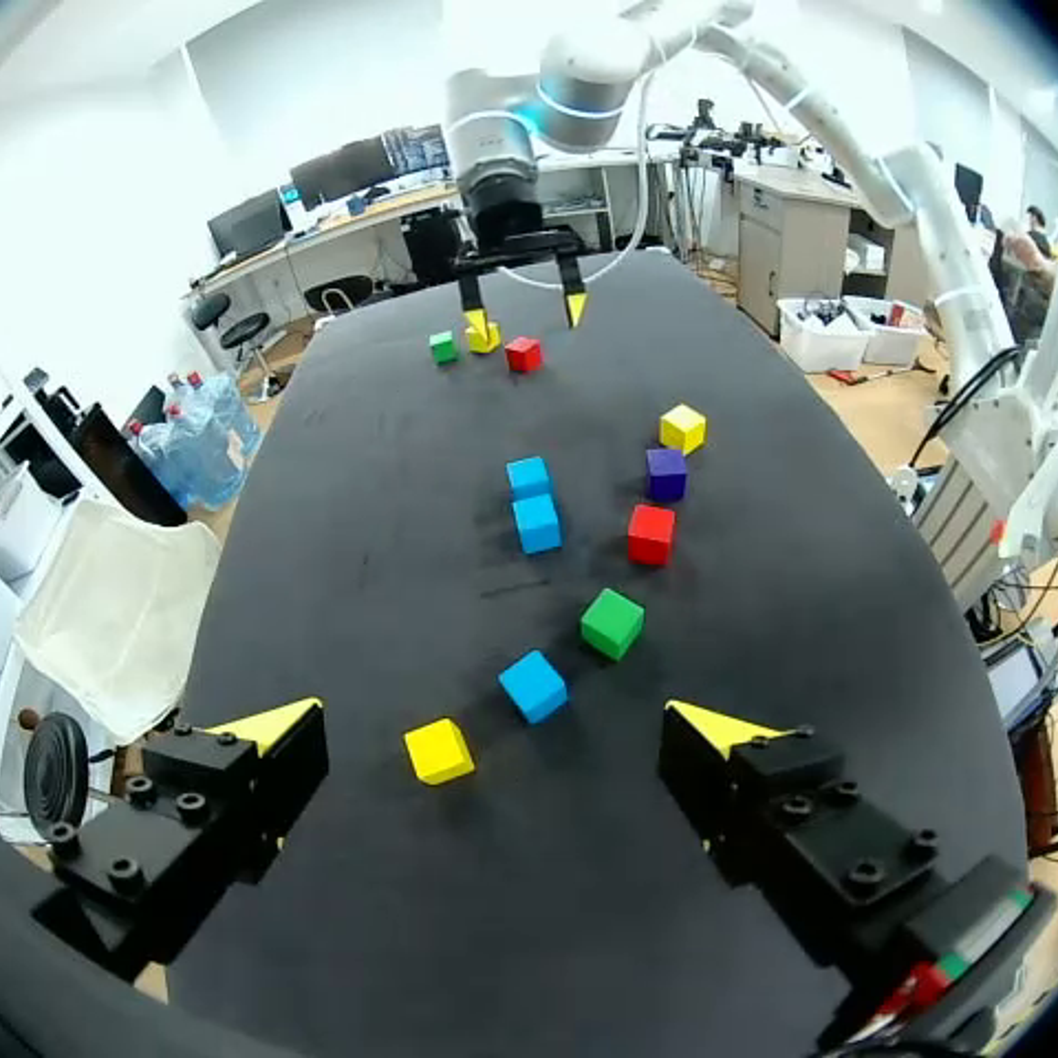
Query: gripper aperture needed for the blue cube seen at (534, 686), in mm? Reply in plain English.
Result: Edge to edge, the blue cube seen at (534, 686) spans 33 millimetres.
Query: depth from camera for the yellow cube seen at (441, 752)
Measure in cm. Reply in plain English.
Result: The yellow cube seen at (441, 752) appears at a camera distance of 25.1 centimetres.
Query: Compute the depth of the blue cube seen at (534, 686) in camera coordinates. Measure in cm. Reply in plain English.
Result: The camera sees the blue cube seen at (534, 686) at a depth of 26.6 centimetres.
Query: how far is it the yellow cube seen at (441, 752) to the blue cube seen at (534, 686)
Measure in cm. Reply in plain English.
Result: The distance from the yellow cube seen at (441, 752) to the blue cube seen at (534, 686) is 6.8 centimetres.
